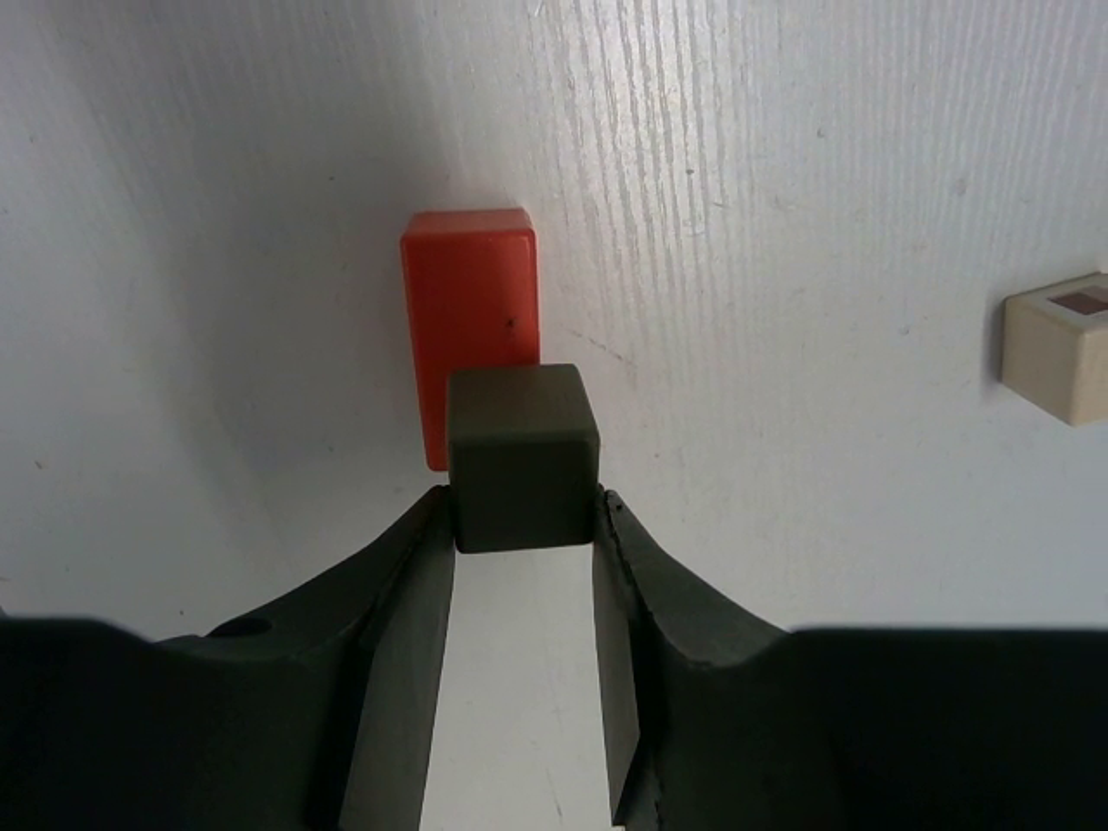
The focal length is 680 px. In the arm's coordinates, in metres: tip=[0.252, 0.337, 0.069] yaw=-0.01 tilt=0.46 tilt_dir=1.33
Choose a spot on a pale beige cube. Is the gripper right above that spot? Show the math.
Pale beige cube: pixel (1056, 324)
Spot straight below the gripper: (525, 501)
Gap right in the image ≈ 0.146 m
Gap up in the image ≈ 0.027 m
Image right, in the arm's axes = (cos(yaw), sin(yaw)) = (cos(-0.01), sin(-0.01)) = (1.000, -0.010)
Image up, in the arm's axes = (-sin(yaw), cos(yaw)) = (0.010, 1.000)
Move = gap right · image right + gap up · image up = 0.146 · (1.000, -0.010) + 0.027 · (0.010, 1.000) = (0.146, 0.026) m
Target = tip + move = (0.252, 0.337) + (0.146, 0.026) = (0.398, 0.363) m
Distance to move = √(0.146² + 0.026²) = 0.148 m
Lined up (within 0.02 m)? 0.148 ≥ 0.02, so no
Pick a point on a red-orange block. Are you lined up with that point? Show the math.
Red-orange block: pixel (471, 260)
Spot straight below the gripper: (525, 501)
Gap right in the image ≈ -0.009 m
Gap up in the image ≈ 0.048 m
Image right, in the arm's axes = (cos(yaw), sin(yaw)) = (cos(-0.01), sin(-0.01)) = (1.000, -0.010)
Image up, in the arm's axes = (-sin(yaw), cos(yaw)) = (0.010, 1.000)
Move = gap right · image right + gap up · image up = -0.009 · (1.000, -0.010) + 0.048 · (0.010, 1.000) = (-0.009, 0.048) m
Target = tip + move = (0.252, 0.337) + (-0.009, 0.048) = (0.243, 0.385) m
Distance to move = √((-0.009)² + 0.048²) = 0.049 m
Lined up (within 0.02 m)? 0.049 ≥ 0.02, so no
